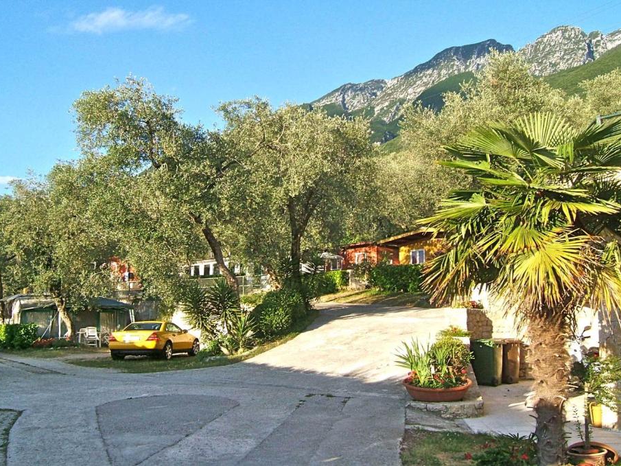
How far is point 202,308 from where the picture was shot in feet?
56.6

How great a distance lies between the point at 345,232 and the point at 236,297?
6906 millimetres

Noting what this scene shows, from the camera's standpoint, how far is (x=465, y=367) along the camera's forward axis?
969 centimetres

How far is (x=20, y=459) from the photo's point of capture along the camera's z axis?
242 inches

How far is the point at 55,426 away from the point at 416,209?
26350 mm

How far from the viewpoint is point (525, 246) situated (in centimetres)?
573

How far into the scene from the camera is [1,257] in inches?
1182

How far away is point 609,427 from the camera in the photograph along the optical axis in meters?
8.13

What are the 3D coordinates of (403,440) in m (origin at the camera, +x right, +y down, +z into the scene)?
(1.20, 2.68, 7.45)

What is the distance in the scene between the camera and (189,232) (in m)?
17.1

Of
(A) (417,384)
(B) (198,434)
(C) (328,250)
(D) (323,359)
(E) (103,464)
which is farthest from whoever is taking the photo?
(C) (328,250)

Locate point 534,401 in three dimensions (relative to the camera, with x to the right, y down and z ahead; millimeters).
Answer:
(2390, 1797, 6189)

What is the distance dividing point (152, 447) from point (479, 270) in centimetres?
439

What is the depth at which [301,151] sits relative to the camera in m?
19.0

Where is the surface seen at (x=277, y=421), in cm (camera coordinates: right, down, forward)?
(-48, 276, 841)

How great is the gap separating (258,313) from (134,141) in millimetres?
6316

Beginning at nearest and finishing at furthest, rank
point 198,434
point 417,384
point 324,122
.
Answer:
1. point 198,434
2. point 417,384
3. point 324,122

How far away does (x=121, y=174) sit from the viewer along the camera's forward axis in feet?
55.4

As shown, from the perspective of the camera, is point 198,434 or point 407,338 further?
point 407,338

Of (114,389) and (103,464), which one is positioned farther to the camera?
(114,389)

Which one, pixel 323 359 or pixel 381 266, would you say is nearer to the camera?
pixel 323 359

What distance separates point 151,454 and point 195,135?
12.5 meters

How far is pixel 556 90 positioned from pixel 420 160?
9.98m
